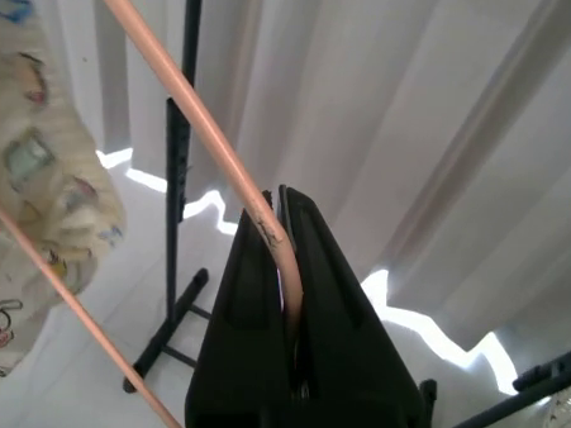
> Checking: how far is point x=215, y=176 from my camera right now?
roughly 134.3 centimetres
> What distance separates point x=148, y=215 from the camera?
roughly 129.0 centimetres
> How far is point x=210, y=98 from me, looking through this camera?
roughly 112.4 centimetres
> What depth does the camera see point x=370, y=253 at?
roughly 128.6 centimetres
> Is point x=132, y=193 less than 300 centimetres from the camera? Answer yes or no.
yes
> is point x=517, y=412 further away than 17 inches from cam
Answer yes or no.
yes
